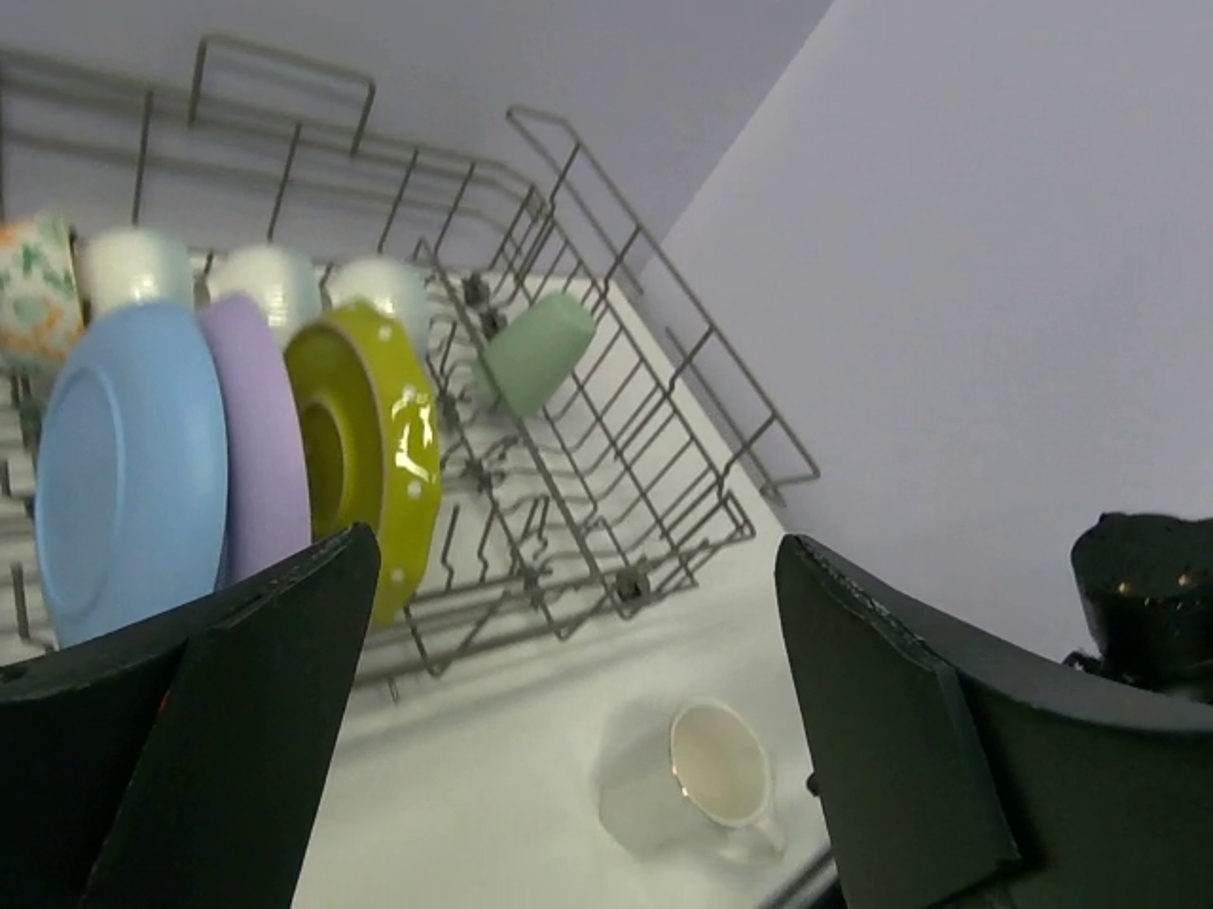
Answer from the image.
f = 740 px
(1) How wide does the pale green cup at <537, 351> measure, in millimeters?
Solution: ~71 millimeters
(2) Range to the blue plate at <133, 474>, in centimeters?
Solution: ~31.5 centimeters
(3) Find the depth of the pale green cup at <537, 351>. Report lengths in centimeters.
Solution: ~65.1 centimeters
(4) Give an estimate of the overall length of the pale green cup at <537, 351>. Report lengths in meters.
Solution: ~0.106 meters
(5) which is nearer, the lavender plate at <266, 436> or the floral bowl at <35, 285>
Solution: The lavender plate
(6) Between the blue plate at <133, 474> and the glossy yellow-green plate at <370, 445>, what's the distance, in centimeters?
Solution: ~11.4 centimeters
